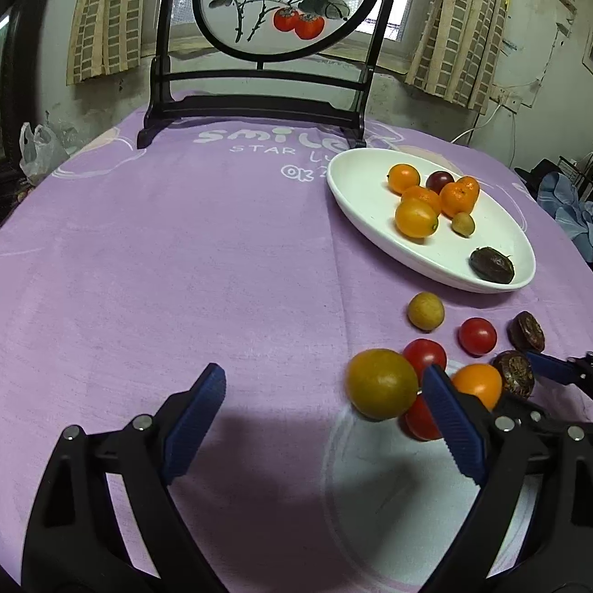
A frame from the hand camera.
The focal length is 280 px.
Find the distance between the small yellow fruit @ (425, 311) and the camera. about 18.2 cm
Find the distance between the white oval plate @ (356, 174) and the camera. about 30.9 cm
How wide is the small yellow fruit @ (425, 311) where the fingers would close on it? about 2.5 cm
